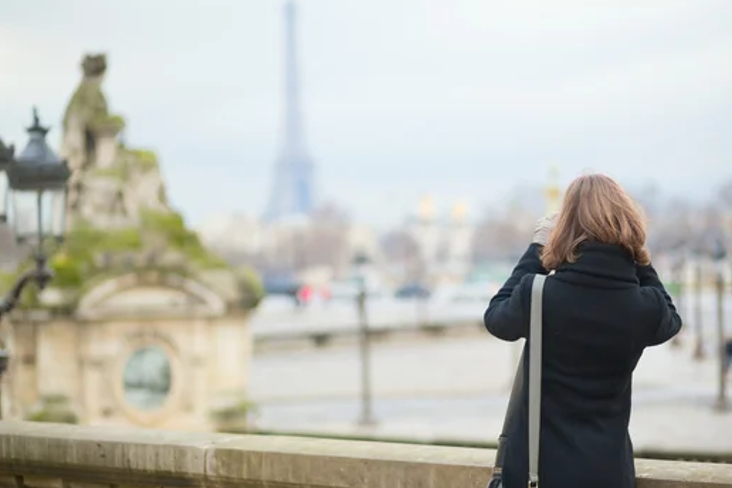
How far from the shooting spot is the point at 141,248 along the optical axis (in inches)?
769

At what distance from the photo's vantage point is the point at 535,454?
4043 millimetres

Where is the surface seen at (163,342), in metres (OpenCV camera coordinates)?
(-3.09, 1.51, 19.72)

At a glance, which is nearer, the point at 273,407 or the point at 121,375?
the point at 121,375

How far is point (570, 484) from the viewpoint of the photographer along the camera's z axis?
4.04 meters

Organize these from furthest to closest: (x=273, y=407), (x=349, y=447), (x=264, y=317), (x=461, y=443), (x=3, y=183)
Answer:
1. (x=264, y=317)
2. (x=273, y=407)
3. (x=461, y=443)
4. (x=3, y=183)
5. (x=349, y=447)

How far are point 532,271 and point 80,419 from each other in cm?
1578

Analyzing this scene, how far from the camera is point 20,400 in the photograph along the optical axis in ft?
63.9

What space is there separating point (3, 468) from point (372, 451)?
5.97ft

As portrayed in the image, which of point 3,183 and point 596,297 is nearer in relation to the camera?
point 596,297

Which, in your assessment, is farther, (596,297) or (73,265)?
(73,265)

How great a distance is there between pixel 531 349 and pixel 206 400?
1627 centimetres

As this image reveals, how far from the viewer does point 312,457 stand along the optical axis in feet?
16.0

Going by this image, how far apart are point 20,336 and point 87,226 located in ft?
6.41

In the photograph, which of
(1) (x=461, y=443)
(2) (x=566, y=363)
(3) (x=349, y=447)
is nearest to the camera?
(2) (x=566, y=363)

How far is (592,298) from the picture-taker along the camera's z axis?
413cm

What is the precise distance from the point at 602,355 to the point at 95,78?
17.5m

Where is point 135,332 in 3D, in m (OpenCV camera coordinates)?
(-3.50, 1.35, 19.60)

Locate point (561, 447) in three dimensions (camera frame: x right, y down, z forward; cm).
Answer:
(62, 64, 407)

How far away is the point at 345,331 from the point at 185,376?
3450 cm

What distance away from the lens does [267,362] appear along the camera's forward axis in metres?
45.9

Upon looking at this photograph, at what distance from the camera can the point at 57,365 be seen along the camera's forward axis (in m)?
19.4

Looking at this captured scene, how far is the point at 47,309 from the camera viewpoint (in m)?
19.2
